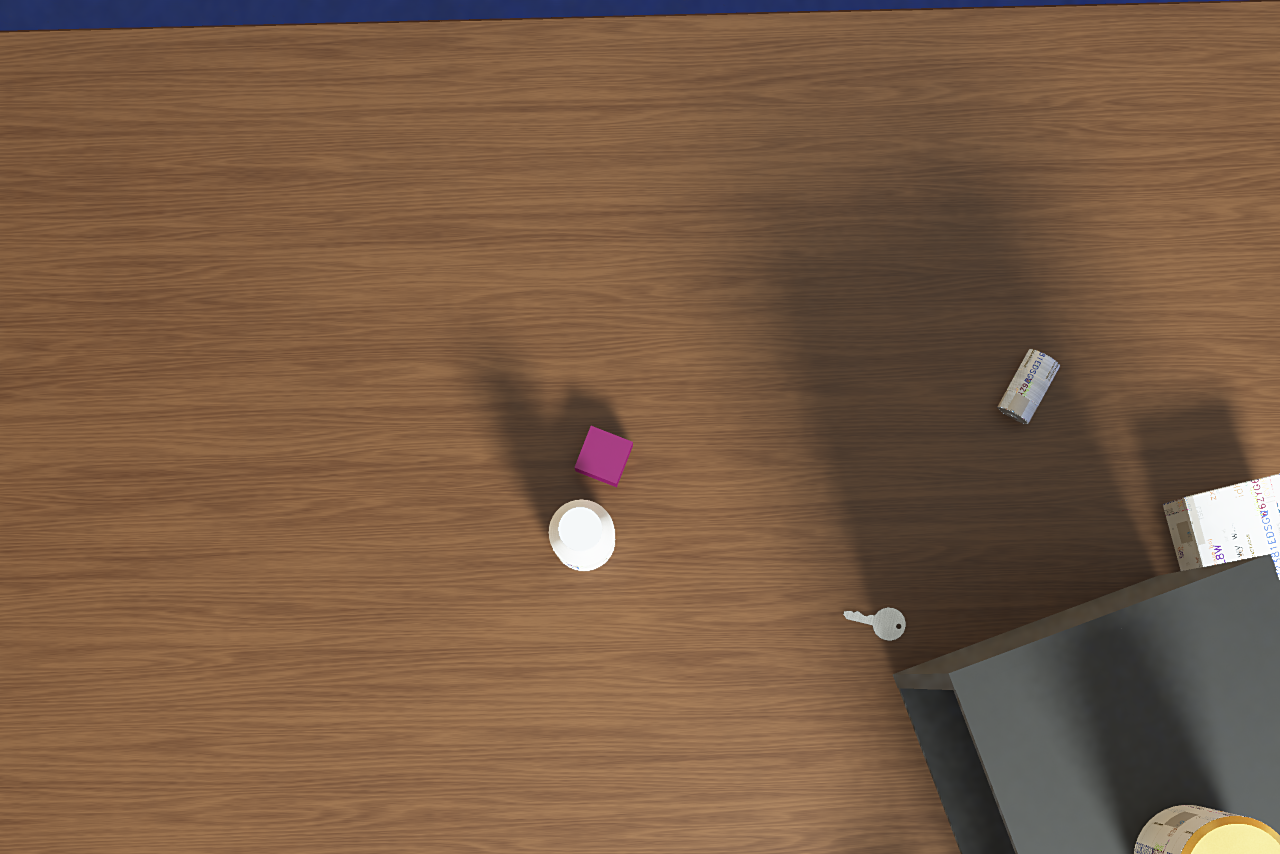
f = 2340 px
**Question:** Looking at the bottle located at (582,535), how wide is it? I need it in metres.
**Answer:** 0.05

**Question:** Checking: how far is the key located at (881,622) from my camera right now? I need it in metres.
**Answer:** 1.73

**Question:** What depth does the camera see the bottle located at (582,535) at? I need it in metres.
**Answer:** 1.61

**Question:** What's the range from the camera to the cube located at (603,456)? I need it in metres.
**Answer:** 1.71

